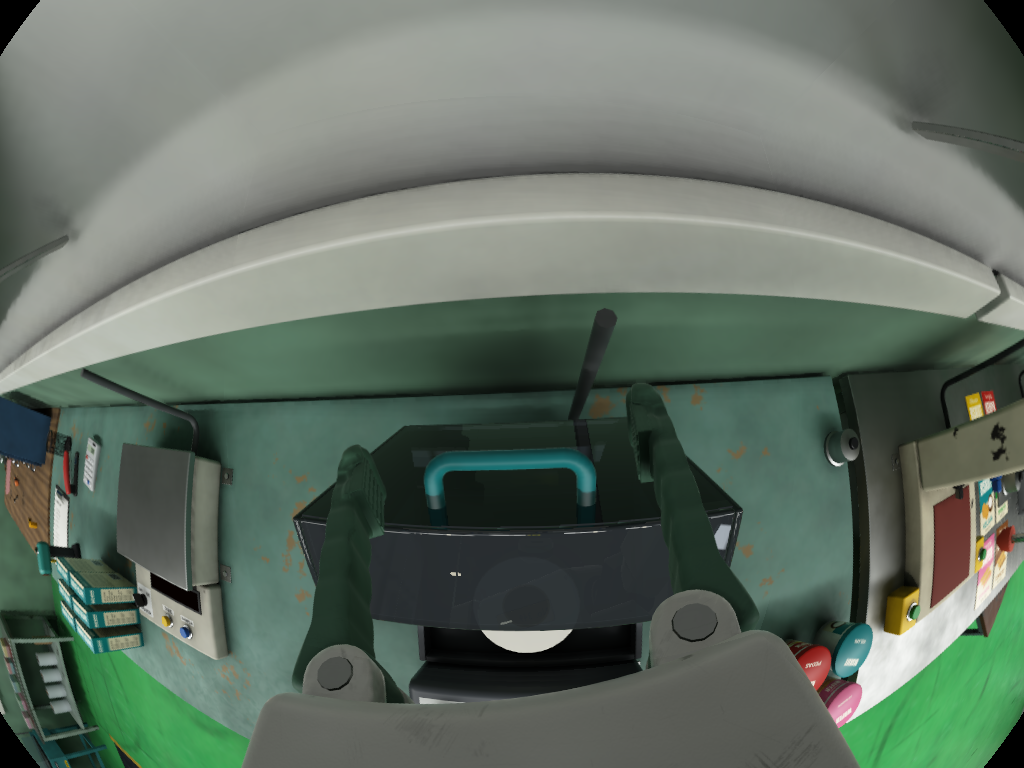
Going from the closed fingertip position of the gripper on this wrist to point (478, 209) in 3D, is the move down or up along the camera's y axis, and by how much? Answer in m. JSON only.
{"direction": "up", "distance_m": 0.111}

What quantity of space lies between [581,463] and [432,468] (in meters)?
0.075

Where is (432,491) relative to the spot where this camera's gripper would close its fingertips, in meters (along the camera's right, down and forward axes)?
(-0.035, 0.027, 0.008)

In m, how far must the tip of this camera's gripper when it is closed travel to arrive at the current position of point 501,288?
0.092

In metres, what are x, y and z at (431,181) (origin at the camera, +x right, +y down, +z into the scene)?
(-0.045, -0.113, 0.180)

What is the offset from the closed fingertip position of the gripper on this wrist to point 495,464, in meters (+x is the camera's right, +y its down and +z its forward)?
(-0.002, 0.010, 0.003)

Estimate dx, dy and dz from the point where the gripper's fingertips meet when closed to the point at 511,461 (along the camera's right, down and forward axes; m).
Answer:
(0.006, 0.009, 0.002)

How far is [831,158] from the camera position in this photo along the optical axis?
0.426 feet

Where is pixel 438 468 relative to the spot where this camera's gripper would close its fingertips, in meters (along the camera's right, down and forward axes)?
(-0.031, 0.013, 0.005)

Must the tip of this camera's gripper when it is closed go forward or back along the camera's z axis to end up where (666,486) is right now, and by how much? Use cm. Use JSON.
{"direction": "back", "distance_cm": 7.2}

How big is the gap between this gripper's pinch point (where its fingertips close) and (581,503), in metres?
0.053

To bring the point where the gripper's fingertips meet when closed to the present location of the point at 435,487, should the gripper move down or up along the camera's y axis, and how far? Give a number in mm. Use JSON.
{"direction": "down", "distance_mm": 24}

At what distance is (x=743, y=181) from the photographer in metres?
0.167

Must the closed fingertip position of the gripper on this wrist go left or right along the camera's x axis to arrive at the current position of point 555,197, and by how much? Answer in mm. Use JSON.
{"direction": "right", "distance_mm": 26}

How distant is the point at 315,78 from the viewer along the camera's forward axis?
107 millimetres

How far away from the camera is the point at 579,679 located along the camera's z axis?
0.270m

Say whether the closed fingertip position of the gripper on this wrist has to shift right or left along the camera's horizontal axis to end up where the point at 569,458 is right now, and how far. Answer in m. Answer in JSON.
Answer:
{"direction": "right", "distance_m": 0.034}

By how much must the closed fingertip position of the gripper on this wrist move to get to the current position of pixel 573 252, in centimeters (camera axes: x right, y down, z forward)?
(3.7, -9.7, 0.4)
